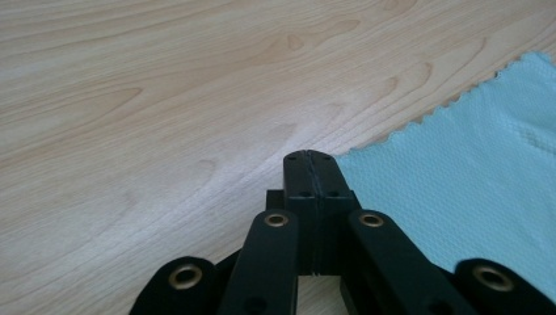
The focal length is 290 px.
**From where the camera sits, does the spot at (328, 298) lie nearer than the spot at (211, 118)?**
yep

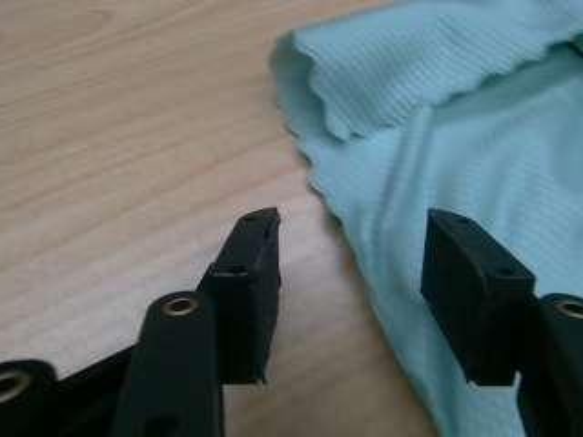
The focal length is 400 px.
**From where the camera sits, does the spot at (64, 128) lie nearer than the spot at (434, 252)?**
nope

